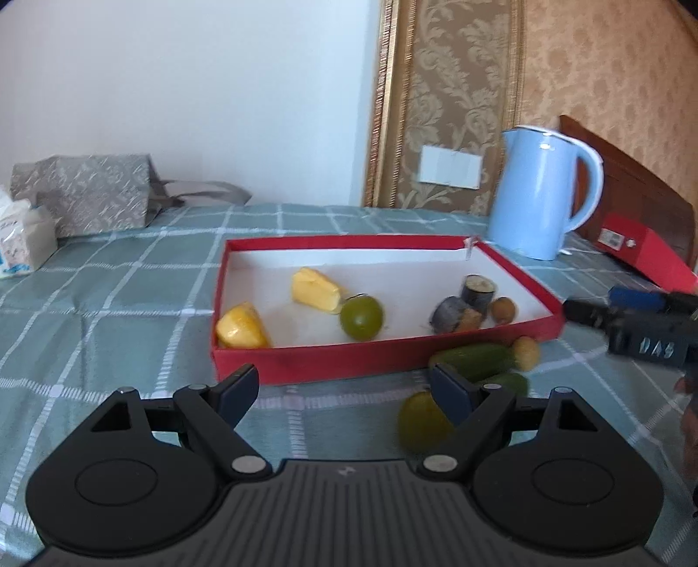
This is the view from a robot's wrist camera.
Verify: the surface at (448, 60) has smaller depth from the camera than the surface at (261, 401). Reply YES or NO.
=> NO
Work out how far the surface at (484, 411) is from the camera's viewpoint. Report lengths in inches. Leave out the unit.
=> 3.3
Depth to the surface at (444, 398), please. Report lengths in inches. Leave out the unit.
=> 4.8
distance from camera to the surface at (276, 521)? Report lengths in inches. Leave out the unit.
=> 1.7
